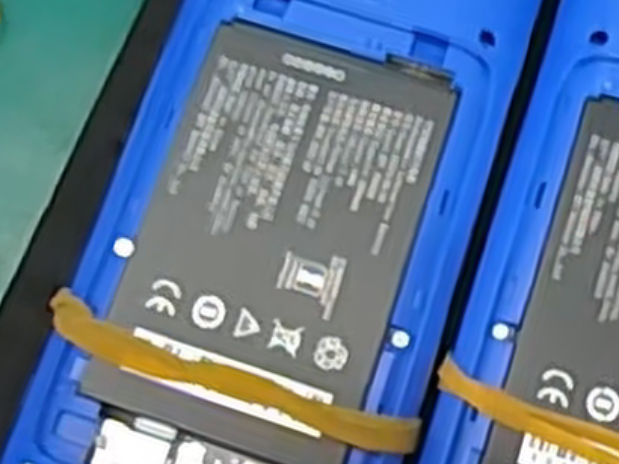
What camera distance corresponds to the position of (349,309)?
0.259 meters

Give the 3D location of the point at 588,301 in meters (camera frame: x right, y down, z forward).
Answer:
(0.059, 0.015, 0.256)

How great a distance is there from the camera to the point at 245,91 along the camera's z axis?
0.885 ft

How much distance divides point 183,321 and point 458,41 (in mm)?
88

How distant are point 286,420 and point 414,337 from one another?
0.033 metres

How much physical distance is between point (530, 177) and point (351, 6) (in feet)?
0.185

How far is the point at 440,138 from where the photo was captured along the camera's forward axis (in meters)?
0.267

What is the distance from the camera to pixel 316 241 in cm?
26.2

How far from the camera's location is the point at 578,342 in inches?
10.03

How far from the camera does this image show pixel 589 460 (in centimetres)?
25.0

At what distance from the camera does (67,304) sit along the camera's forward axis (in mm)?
265

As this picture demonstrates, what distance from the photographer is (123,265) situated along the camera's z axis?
0.873 feet

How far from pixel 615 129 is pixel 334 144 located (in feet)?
0.206

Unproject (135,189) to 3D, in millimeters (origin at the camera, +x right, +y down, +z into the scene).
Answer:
(-39, -10, 270)

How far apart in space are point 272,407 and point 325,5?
9.1 centimetres

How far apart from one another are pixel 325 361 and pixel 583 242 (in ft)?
0.200

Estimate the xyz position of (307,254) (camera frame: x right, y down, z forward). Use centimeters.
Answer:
(0.0, 0.5, 26.1)

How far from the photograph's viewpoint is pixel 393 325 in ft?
0.858
